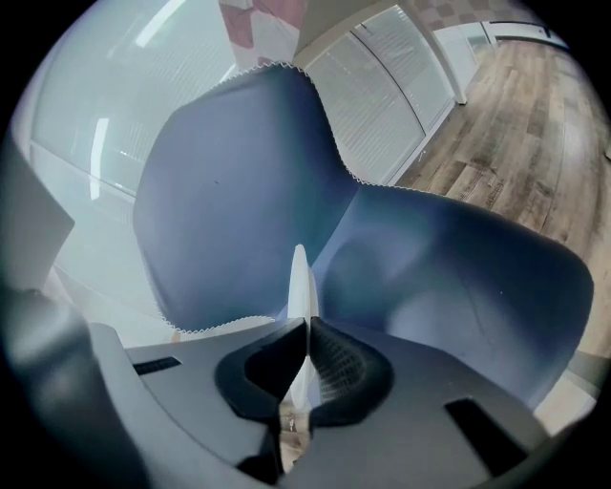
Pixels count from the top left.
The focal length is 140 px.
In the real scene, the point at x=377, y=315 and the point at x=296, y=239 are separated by 18.0 cm, point to point.
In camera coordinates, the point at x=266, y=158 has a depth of 19.2 cm.
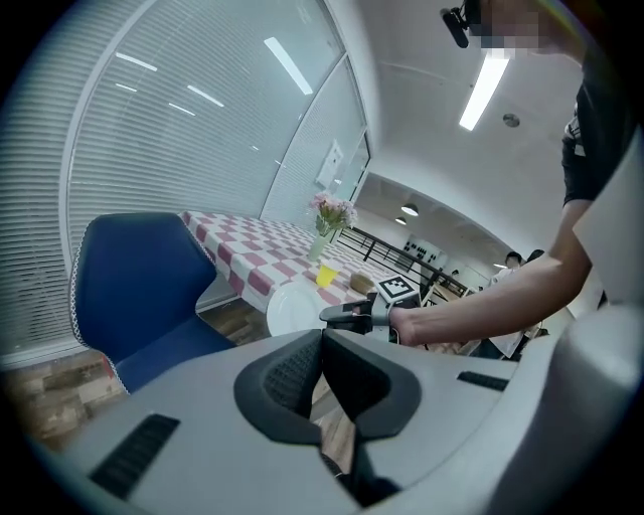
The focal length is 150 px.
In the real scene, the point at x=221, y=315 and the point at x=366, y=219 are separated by 478.4 cm, point to point.
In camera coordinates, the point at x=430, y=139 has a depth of 231.0 cm.
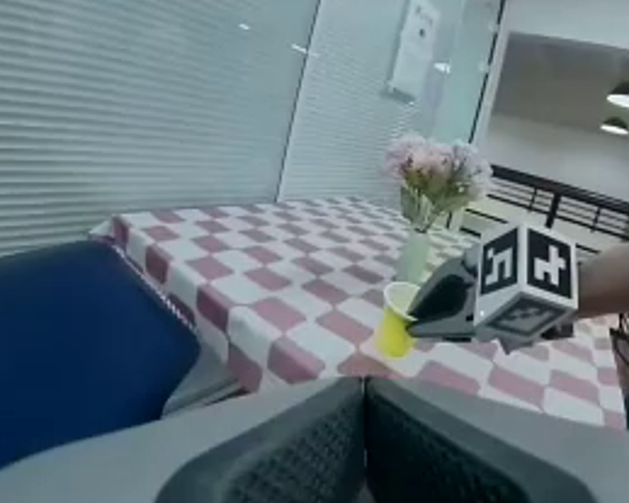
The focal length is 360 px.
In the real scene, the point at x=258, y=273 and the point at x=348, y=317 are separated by 20.2 cm, point to point.
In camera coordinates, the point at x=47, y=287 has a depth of 46.4 cm.
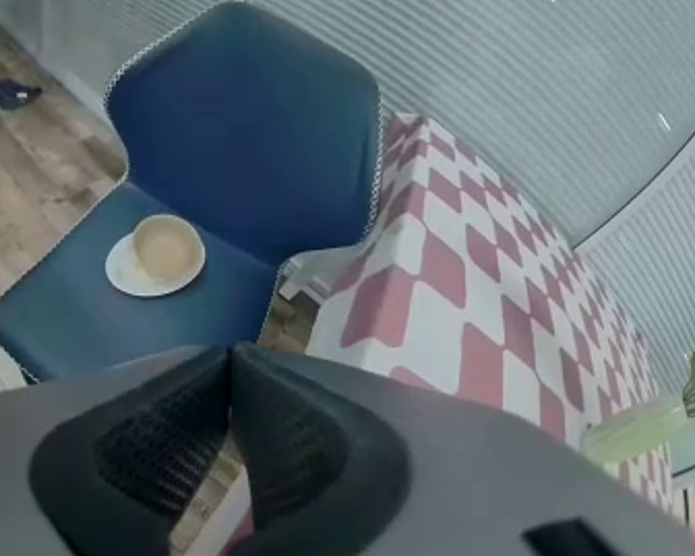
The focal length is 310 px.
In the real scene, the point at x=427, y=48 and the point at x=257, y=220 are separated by 55.6 cm, point to point.
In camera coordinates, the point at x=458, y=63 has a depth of 64.2 cm.
